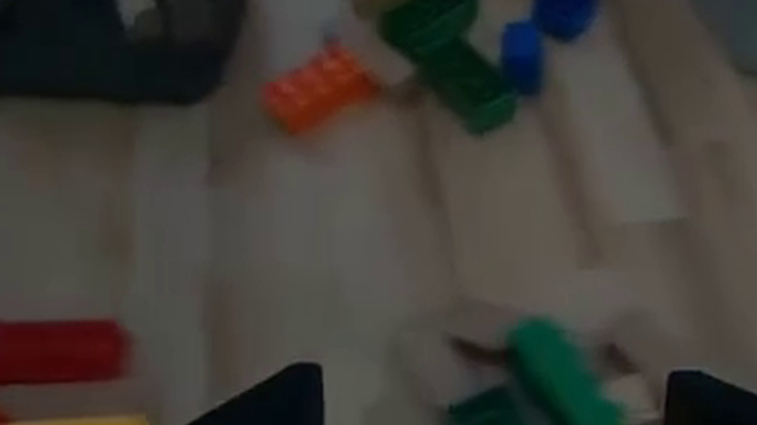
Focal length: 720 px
If the small blue block located at column 565, row 3 were moved across to the opposite side of the gripper, which way would it go in the image, left or right?
Left.
Which side of the image centre is crowded by the small blue block located at column 565, row 3, left or right?
Right.
